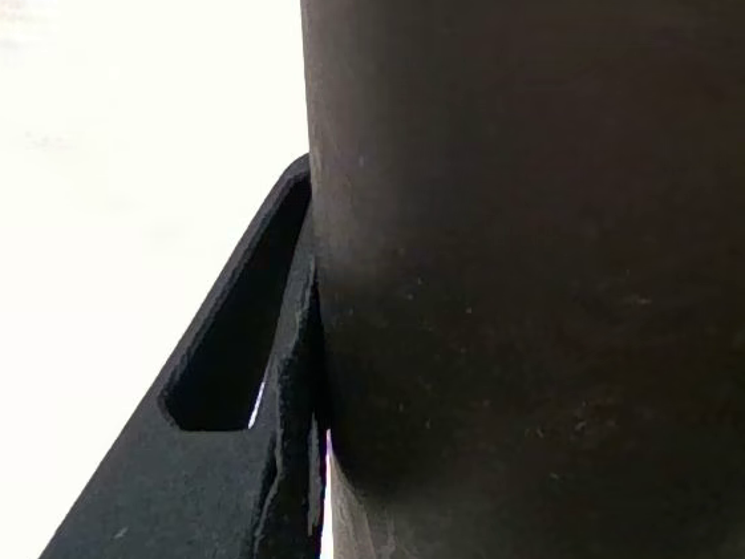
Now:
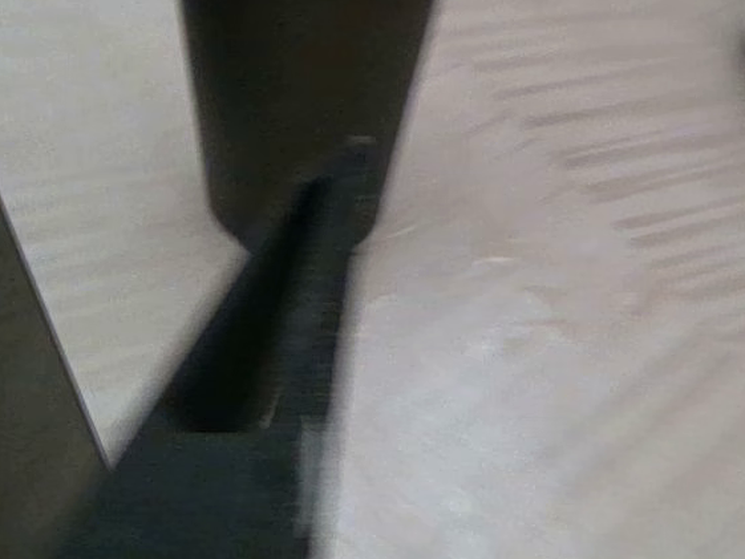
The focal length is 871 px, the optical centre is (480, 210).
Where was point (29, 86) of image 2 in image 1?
out of view
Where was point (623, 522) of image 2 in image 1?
out of view
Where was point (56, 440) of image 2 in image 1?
out of view
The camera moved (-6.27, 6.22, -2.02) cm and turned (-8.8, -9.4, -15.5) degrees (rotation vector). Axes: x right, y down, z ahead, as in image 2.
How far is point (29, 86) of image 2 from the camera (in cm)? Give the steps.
In image 1: out of view, so can't triangulate
Depth ~ 31.5 cm
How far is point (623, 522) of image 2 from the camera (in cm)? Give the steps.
In image 1: out of view, so can't triangulate
Depth ~ 24.1 cm
